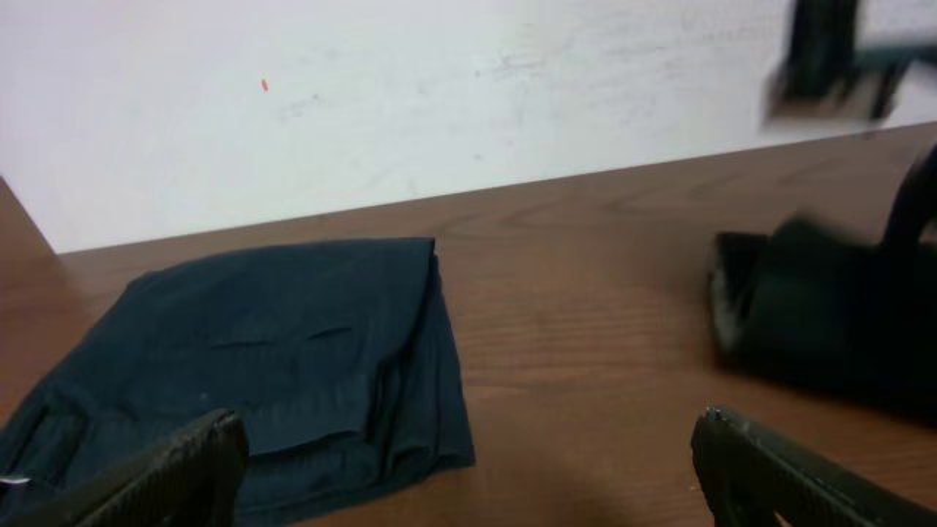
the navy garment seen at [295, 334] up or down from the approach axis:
down
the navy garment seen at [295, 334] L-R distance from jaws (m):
left: 0.119
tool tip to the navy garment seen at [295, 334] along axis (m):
0.194
